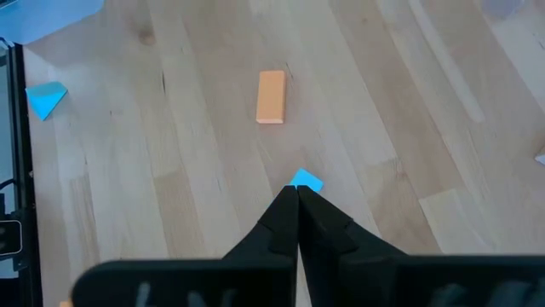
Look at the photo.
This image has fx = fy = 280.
farther from camera: the small orange block seen at (271, 96) or the teal block seen at (46, 94)? Answer: the teal block
For a two-finger grasp, how wide is the small orange block seen at (271, 96) (metres)? Answer: 0.03 metres
How long is the small orange block seen at (271, 96) physically (metres)? Answer: 0.06 metres
